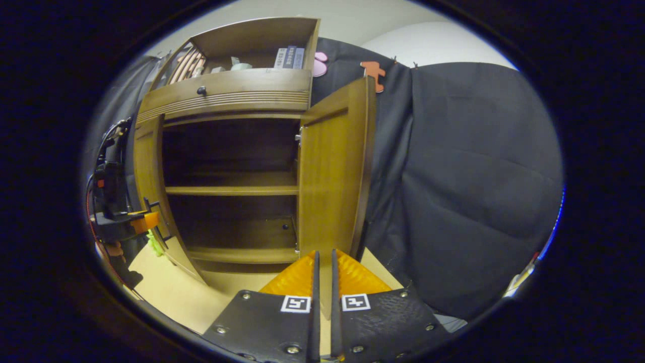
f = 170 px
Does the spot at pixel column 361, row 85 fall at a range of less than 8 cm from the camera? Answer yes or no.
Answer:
no
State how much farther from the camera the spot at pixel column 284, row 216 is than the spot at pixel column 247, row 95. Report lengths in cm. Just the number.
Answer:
49.3
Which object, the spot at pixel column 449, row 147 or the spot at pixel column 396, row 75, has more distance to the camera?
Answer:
spot at pixel column 396, row 75
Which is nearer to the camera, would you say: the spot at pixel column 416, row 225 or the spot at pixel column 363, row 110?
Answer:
spot at pixel column 363, row 110
